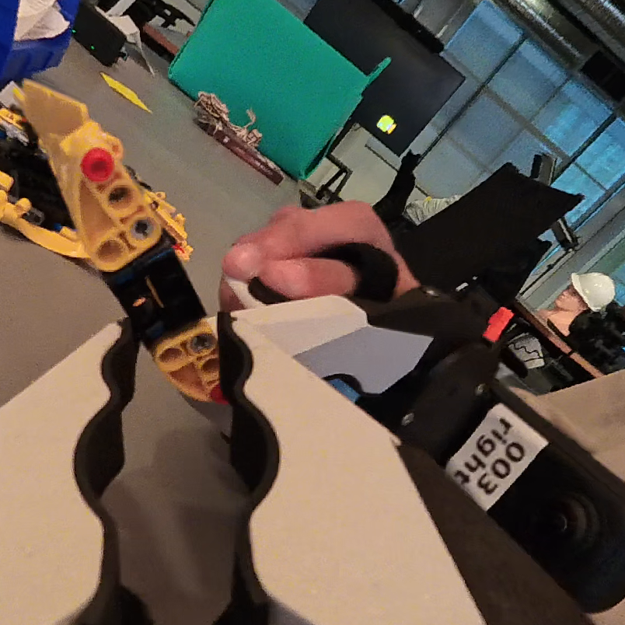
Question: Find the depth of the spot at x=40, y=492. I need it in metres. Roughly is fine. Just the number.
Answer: 0.08

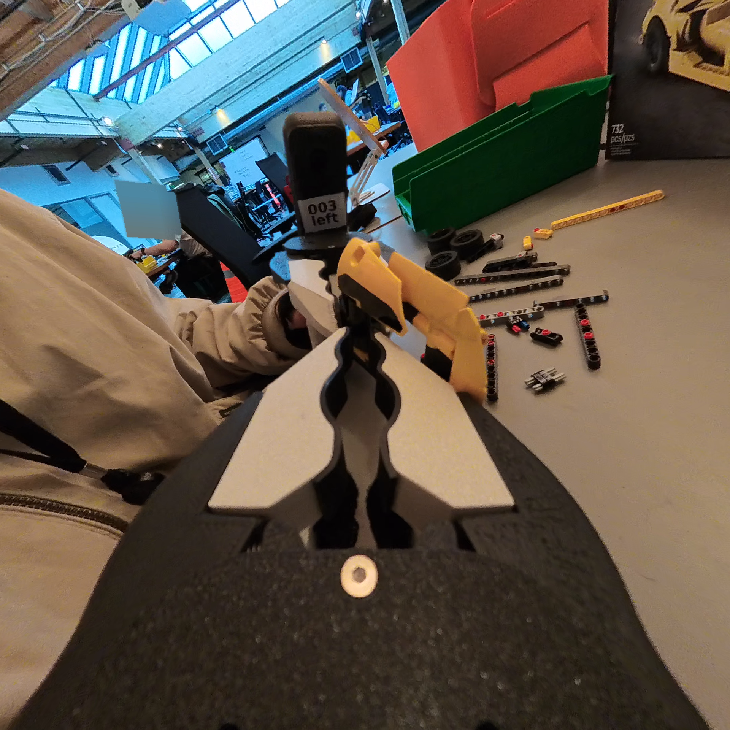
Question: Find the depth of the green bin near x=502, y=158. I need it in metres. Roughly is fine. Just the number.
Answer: 0.44

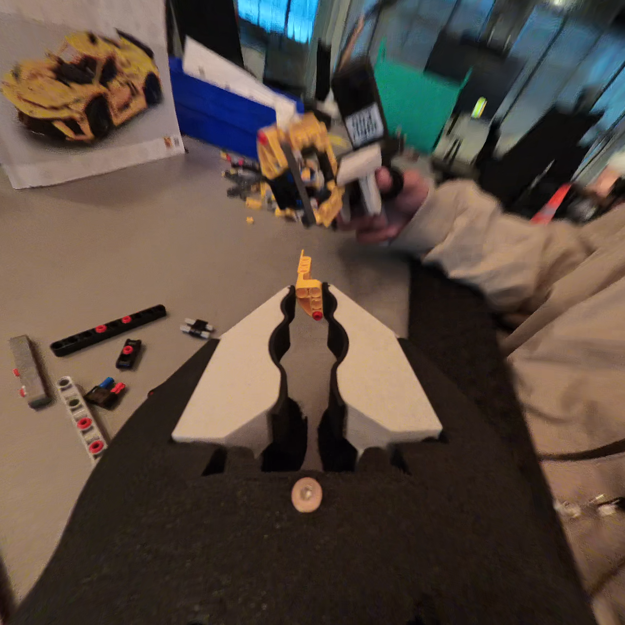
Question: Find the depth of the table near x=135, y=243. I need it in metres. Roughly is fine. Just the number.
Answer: 0.27

